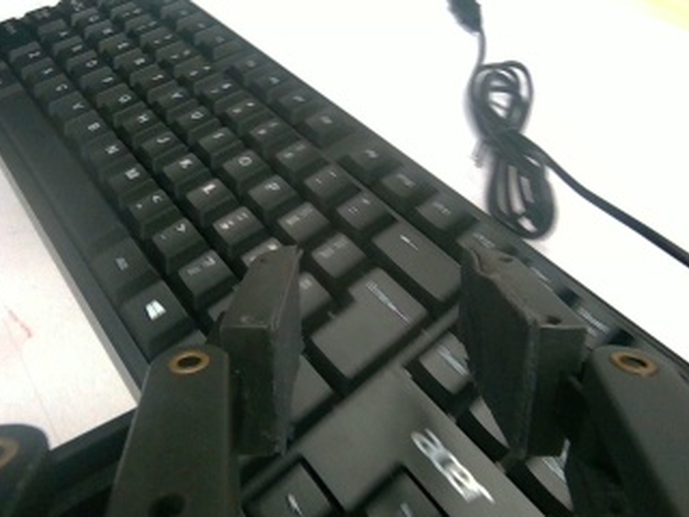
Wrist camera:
| depth at the keys at (x=186, y=162) | 18.4 cm |
| farthest of the spot at (x=463, y=362) and the spot at (x=377, y=104) | the spot at (x=377, y=104) |
| the spot at (x=535, y=149) camera depth | 19.3 cm |
| the spot at (x=255, y=408) or the spot at (x=328, y=313) in front | the spot at (x=255, y=408) |
| the spot at (x=255, y=408) distance from the spot at (x=328, y=313) | 7.3 cm |
| the spot at (x=560, y=451) depth from viewpoint | 7.7 cm |
| dist the keys at (x=186, y=162) to the spot at (x=377, y=104) | 10.7 cm |
| the spot at (x=474, y=352) depth | 9.4 cm |
